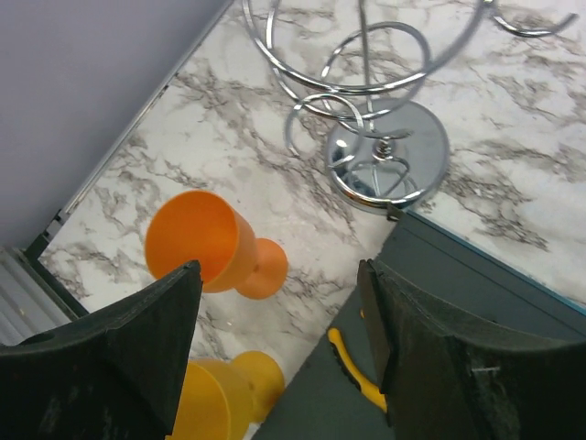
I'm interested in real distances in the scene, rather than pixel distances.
Give me the direct distance from the spot at pixel (392, 105) to the spot at pixel (457, 421).
41.0 cm.
Pick the farther one: the spot at pixel (244, 396) or the spot at pixel (426, 33).
The spot at pixel (426, 33).
Looking at this photo, what's the depth of the spot at pixel (457, 421)?
6.7 cm.
